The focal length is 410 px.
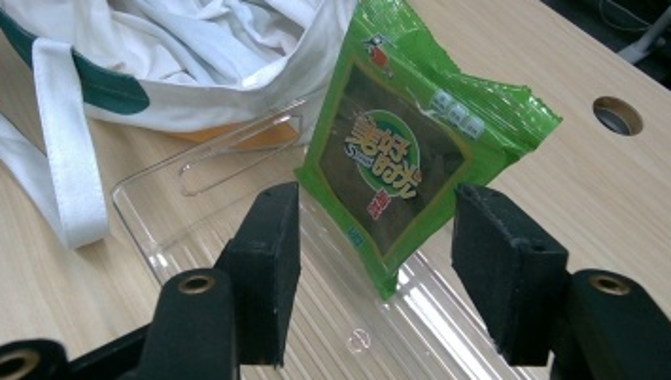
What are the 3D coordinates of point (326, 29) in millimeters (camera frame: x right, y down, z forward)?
(-6, -101, 258)

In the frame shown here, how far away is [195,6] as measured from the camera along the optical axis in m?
0.376

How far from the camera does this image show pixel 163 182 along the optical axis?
0.985 feet

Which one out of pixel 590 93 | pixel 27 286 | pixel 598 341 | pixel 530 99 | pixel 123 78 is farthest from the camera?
pixel 590 93

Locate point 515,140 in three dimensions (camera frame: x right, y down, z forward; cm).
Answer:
(7.6, -2.1, 17.2)

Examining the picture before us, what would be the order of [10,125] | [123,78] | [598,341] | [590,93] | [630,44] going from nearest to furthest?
[598,341] → [123,78] → [10,125] → [590,93] → [630,44]

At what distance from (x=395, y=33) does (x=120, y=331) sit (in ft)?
0.758

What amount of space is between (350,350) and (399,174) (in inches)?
4.48

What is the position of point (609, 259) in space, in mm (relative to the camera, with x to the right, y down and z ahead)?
(207, 53, 305)

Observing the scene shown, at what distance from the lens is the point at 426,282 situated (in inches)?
11.05

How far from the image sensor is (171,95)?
0.793 ft

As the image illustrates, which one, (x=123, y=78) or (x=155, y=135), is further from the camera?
(x=155, y=135)

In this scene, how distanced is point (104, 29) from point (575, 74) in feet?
1.450

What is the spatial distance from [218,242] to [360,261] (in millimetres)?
97

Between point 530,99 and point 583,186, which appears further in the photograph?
point 583,186

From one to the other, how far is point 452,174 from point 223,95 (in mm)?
135

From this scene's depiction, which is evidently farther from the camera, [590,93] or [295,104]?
[590,93]

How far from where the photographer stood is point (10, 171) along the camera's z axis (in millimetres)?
293

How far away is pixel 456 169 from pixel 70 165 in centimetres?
21.4

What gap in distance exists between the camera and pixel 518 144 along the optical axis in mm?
171

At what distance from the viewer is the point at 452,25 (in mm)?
429

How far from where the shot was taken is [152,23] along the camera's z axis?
0.354 metres

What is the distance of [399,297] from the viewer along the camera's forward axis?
27.4cm
